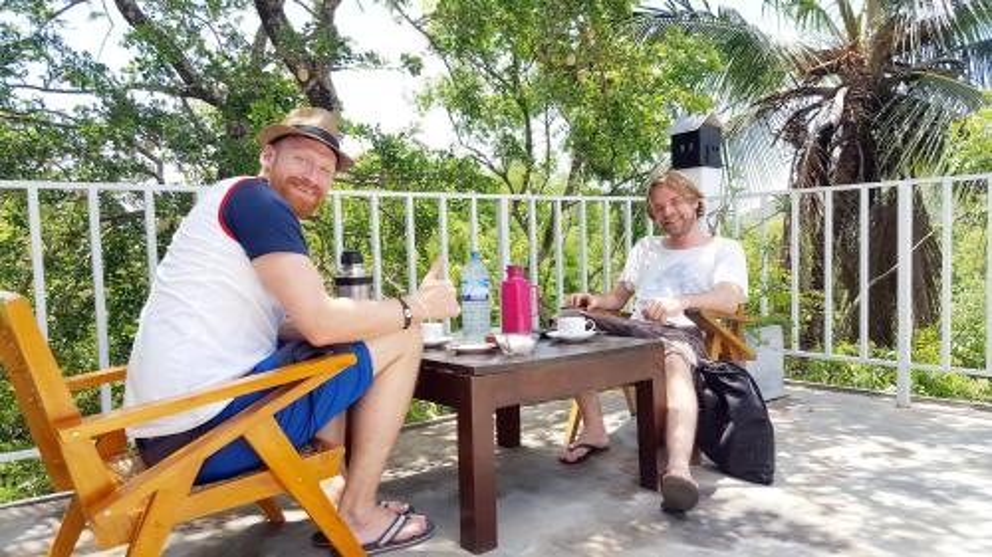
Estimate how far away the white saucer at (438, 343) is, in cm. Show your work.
Opposite edges: (423, 345), (452, 340)
Physical size ≈ 9.3 cm
Size in the image = √((452 − 423)² + (345 − 340)²) = 29 px
Focal length ≈ 710 px
Distance = focal length × physical size / size in the image = 710 × 9.3 / 29 = 227.7 cm
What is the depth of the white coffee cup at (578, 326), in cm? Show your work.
Opposite edges: (556, 326), (595, 326)
Physical size ≈ 12.7 cm
Size in the image = 595 − 556 = 39 px
Distance = focal length × physical size / size in the image = 710 × 12.7 / 39 = 231.2 cm
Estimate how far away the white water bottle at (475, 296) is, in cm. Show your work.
Opposite edges: (474, 251), (477, 342)
Physical size ≈ 29.9 cm
Size in the image = √((477 − 474)² + (342 − 251)²) = 91 px
Distance = focal length × physical size / size in the image = 710 × 29.9 / 91 = 233.3 cm
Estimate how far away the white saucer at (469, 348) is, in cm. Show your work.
Opposite edges: (448, 348), (497, 347)
Physical size ≈ 14.7 cm
Size in the image = √((497 − 448)² + (348 − 347)²) = 49 px
Distance = focal length × physical size / size in the image = 710 × 14.7 / 49 = 213.0 cm
